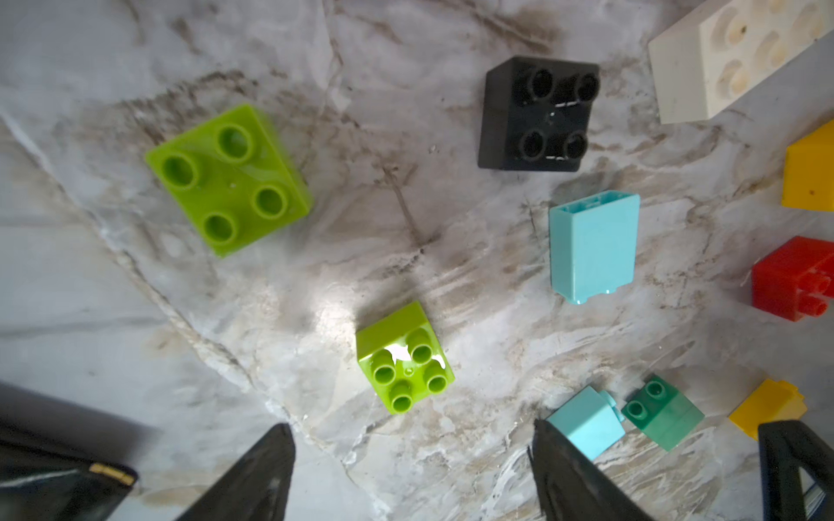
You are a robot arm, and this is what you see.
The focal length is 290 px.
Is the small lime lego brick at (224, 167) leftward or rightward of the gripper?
Should be left.
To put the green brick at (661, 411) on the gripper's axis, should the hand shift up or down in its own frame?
It's down in the gripper's frame.
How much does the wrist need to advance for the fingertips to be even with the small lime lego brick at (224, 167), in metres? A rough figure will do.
Approximately 0.02 m.
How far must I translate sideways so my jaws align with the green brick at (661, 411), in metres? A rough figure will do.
0.15 m to the right, more or less.
